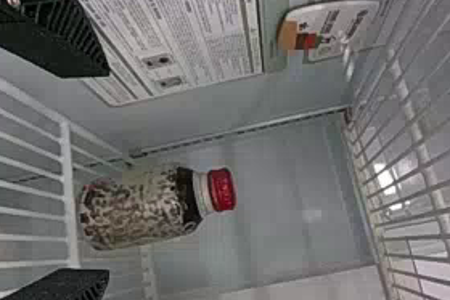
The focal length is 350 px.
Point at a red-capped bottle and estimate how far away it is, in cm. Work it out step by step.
Position in the image: (140, 210)
Edges: (79, 220), (233, 188)
Span in the image = sqrt((233 - 79)^2 + (220 - 188)^2) = 157 px
Physical span ≈ 12.9 cm
Distance = focal length * physical span / span in the image = 350 * 12.9 / 157 = 28.8 cm
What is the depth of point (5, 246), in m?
0.368
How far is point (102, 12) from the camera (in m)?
0.205
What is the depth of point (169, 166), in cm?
29.9
